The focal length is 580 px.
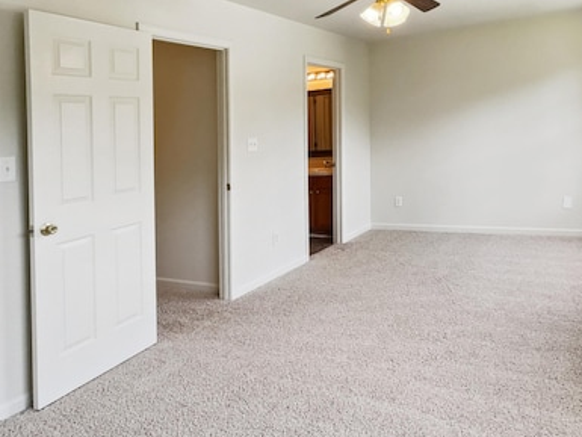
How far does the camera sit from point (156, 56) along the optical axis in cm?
527

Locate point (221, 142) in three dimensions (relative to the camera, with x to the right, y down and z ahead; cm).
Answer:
(-55, -61, 484)

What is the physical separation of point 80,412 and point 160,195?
105 inches

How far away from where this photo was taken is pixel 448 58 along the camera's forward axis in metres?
7.07

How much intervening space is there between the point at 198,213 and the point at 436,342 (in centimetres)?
250

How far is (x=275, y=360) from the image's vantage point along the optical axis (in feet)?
11.1

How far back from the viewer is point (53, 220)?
3158 millimetres

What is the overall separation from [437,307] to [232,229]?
180 centimetres

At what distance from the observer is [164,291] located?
17.1ft

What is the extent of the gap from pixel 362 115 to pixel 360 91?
302 millimetres

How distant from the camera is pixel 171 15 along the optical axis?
4206mm

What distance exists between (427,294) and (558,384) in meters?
1.86

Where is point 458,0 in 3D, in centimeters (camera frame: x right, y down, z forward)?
(155, -200, 526)

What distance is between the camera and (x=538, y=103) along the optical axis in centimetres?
657

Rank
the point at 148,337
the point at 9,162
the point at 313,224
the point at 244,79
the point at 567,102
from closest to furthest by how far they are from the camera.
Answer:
the point at 9,162 → the point at 148,337 → the point at 244,79 → the point at 567,102 → the point at 313,224

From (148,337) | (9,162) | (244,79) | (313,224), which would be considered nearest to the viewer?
(9,162)

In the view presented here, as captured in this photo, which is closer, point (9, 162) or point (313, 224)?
point (9, 162)

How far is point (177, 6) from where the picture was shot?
14.0 ft

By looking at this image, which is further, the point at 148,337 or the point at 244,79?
the point at 244,79

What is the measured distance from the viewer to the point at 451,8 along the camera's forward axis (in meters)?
5.58

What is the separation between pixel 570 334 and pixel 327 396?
1692 mm

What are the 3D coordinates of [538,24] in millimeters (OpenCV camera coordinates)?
(2838, -2220, 6431)
